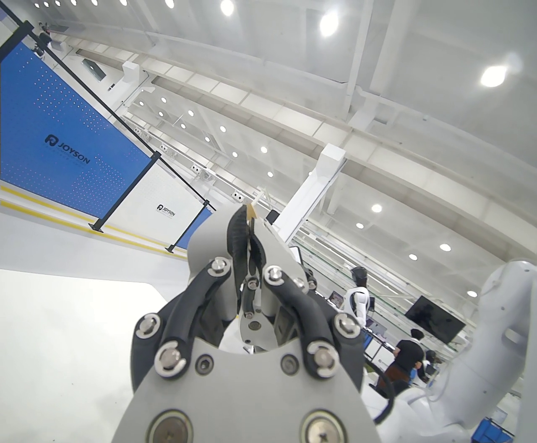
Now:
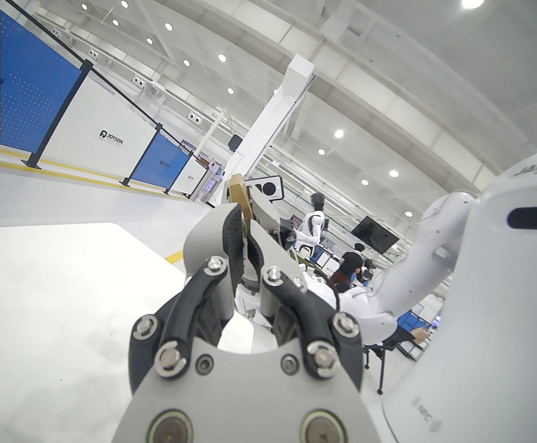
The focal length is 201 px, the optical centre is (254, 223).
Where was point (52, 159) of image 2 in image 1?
[114, 225]
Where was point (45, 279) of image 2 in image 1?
[71, 330]
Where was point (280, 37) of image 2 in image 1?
[313, 131]
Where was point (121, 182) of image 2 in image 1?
[167, 248]
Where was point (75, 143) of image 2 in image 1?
[136, 213]
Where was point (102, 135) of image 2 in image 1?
[159, 208]
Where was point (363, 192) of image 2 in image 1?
[413, 268]
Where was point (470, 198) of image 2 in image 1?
[530, 266]
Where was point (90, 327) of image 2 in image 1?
[97, 390]
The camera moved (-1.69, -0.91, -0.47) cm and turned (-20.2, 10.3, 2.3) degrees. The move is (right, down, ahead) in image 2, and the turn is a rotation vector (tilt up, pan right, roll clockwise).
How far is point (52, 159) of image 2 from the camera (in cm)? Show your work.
In image 1: (114, 225)
Lens distortion: too large to triangulate
Estimated depth ≈ 194.3 cm
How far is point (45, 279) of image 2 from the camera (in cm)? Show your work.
In image 1: (71, 330)
Lens distortion: too large to triangulate
Estimated depth ≈ 33.3 cm
